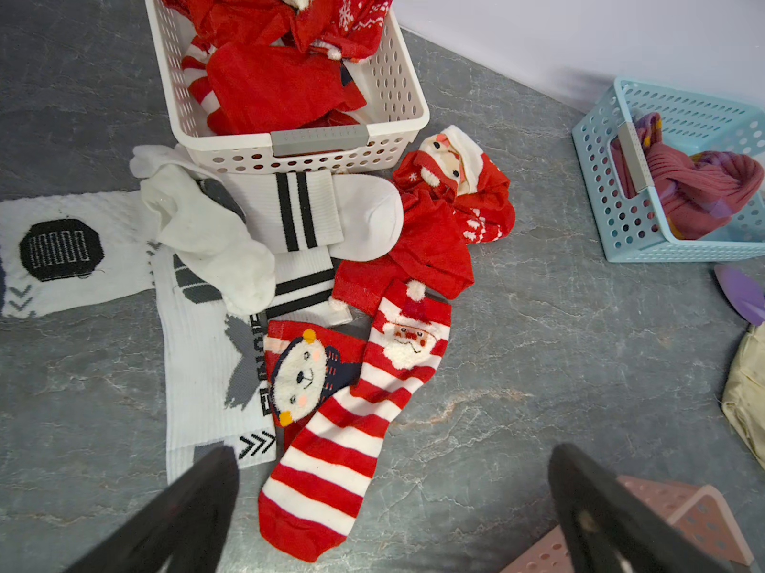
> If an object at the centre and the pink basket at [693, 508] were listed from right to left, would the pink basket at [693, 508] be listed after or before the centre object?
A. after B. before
B.
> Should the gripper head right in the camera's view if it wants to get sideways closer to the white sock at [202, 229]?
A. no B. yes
A.
